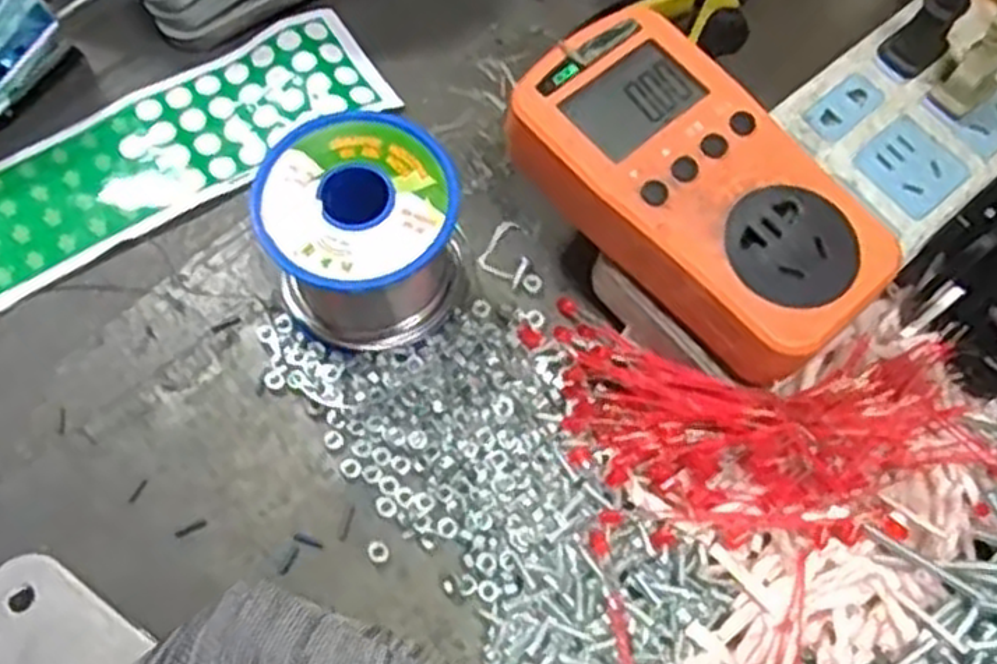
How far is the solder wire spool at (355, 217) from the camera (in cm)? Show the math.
Opposite edges: (357, 110), (357, 354)
Physical span ≈ 8.6 cm
Span in pixels = 354 − 110 = 244 px
Focal length ≈ 950 px
Depth = focal length × physical span / span in pixels = 950 × 8.6 / 244 = 33.5 cm
